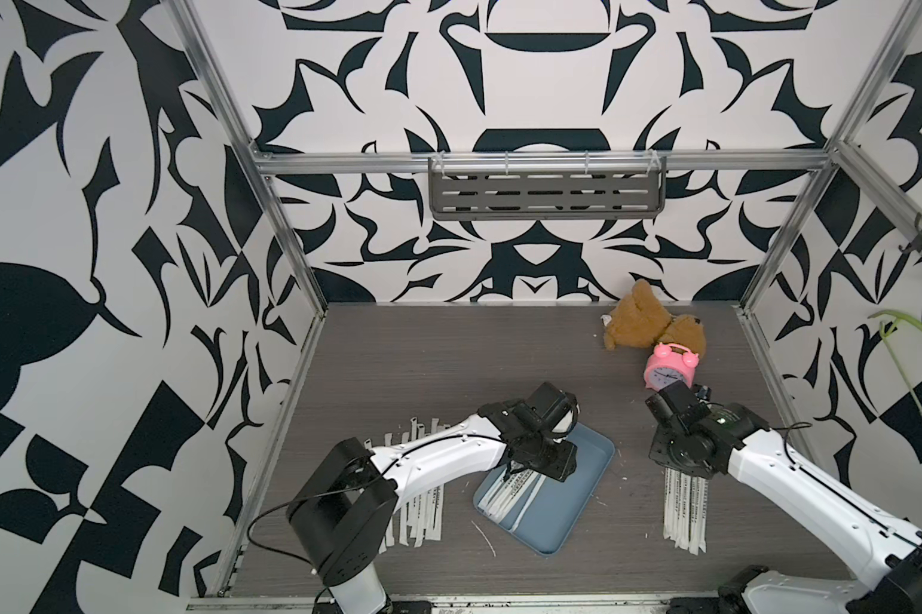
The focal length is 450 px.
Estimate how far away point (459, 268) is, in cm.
118.7
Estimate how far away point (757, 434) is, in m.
0.56
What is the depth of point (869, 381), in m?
0.87
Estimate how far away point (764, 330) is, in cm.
123.5
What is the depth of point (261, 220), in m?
1.01
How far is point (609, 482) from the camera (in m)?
0.93
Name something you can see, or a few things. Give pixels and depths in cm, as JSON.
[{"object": "brown teddy bear", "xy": [640, 320], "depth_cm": 107.6}]
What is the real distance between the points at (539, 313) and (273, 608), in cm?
85.7
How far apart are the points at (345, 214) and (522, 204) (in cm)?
42.6
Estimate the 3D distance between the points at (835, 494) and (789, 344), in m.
0.76
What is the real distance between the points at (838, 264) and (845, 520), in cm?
69.0
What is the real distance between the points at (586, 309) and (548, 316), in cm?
11.1
